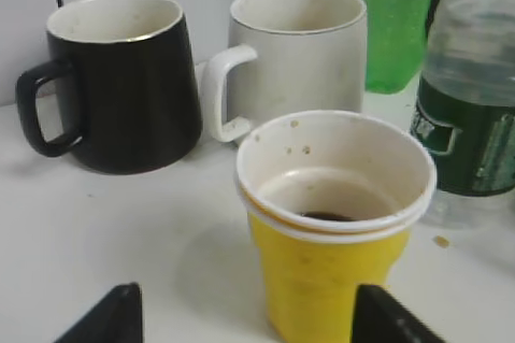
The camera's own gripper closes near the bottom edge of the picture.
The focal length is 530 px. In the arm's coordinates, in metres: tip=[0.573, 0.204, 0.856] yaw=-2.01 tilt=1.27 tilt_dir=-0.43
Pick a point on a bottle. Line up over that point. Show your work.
Bottle: at (502, 31)
Going straight down, the gripper lands: below the picture
Error right in the picture ≈ 0.109 m
Error up in the picture ≈ 0.144 m
Picture right, in the arm's axes = (cos(yaw), sin(yaw)) = (cos(-2.01), sin(-2.01)) = (-0.425, -0.905)
Picture up, in the arm's axes = (-sin(yaw), cos(yaw)) = (0.905, -0.425)
Move = error right × picture right + error up × picture up = 0.109 × (-0.425, -0.905) + 0.144 × (0.905, -0.425) = (0.084, -0.160) m
Target = tip + move = (0.573, 0.204) + (0.084, -0.160) = (0.657, 0.044) m
Length of the move = √(0.084² + (-0.160)²) = 0.181 m
Lined up before moving (within 0.02 m)? 0.181 ≥ 0.02, so no
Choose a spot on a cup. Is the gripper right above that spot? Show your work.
Cup: at (296, 56)
Going straight down, the gripper lands: below the picture
Error right in the picture ≈ 0.029 m
Error up in the picture ≈ 0.198 m
Picture right, in the arm's axes = (cos(yaw), sin(yaw)) = (cos(-2.01), sin(-2.01)) = (-0.425, -0.905)
Picture up, in the arm's axes = (-sin(yaw), cos(yaw)) = (0.905, -0.425)
Move = error right × picture right + error up × picture up = 0.029 × (-0.425, -0.905) + 0.198 × (0.905, -0.425) = (0.167, -0.110) m
Target = tip + move = (0.573, 0.204) + (0.167, -0.110) = (0.740, 0.094) m
Length of the move = √(0.167² + (-0.110)²) = 0.200 m
Lined up (within 0.02 m)? 0.200 ≥ 0.02, so no
